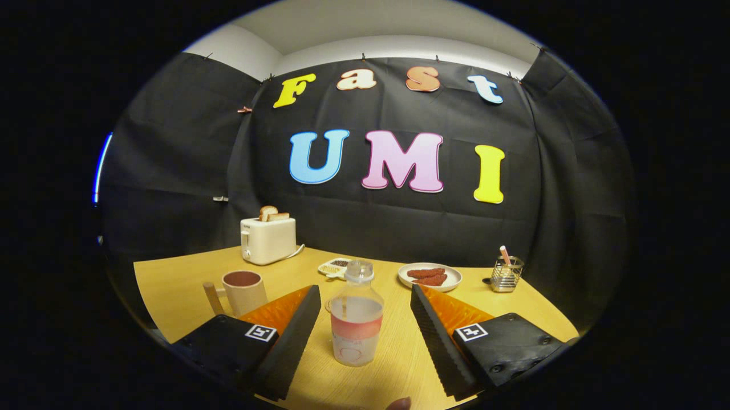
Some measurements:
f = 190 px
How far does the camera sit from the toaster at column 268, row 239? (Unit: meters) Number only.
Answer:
0.540
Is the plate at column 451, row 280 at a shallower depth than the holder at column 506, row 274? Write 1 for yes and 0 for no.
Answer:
0
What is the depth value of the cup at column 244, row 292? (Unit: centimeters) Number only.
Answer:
20.3
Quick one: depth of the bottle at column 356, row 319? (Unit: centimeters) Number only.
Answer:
15.5
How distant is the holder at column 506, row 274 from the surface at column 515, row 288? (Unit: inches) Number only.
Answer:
4.0
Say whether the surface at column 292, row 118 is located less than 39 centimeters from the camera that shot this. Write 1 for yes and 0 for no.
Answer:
0
